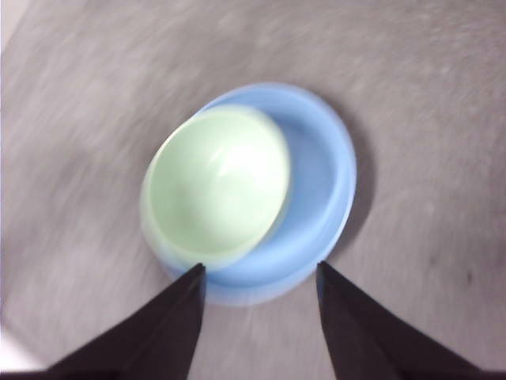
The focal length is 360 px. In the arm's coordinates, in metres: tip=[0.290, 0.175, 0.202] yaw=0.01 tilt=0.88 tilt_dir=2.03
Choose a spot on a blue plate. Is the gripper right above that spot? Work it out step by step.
Blue plate: at (280, 263)
Where the gripper would land: (367, 310)
Gap right in the image: about -0.067 m
Gap up in the image: about 0.039 m
Image right, in the arm's axes = (cos(yaw), sin(yaw)) = (cos(0.01), sin(0.01)) = (1.000, 0.010)
Image up, in the arm's axes = (-sin(yaw), cos(yaw)) = (-0.010, 1.000)
Move = gap right * image right + gap up * image up = -0.067 * (1.000, 0.010) + 0.039 * (-0.010, 1.000) = (-0.067, 0.038) m
New position = tip + move = (0.290, 0.175) + (-0.067, 0.038) = (0.223, 0.213) m
Length of the move = sqrt((-0.067)^2 + 0.038^2) = 0.077 m
Lined up (within 0.02 m)? 0.077 >= 0.02, so no
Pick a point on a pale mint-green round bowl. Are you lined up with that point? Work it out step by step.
Pale mint-green round bowl: at (217, 181)
Where the gripper would land: (367, 310)
Gap right in the image: about -0.128 m
Gap up in the image: about 0.120 m
Image right, in the arm's axes = (cos(yaw), sin(yaw)) = (cos(0.01), sin(0.01)) = (1.000, 0.010)
Image up, in the arm's axes = (-sin(yaw), cos(yaw)) = (-0.010, 1.000)
Move = gap right * image right + gap up * image up = -0.128 * (1.000, 0.010) + 0.120 * (-0.010, 1.000) = (-0.129, 0.119) m
New position = tip + move = (0.290, 0.175) + (-0.129, 0.119) = (0.161, 0.294) m
Length of the move = sqrt((-0.129)^2 + 0.119^2) = 0.176 m
Lined up (within 0.02 m)? 0.176 >= 0.02, so no
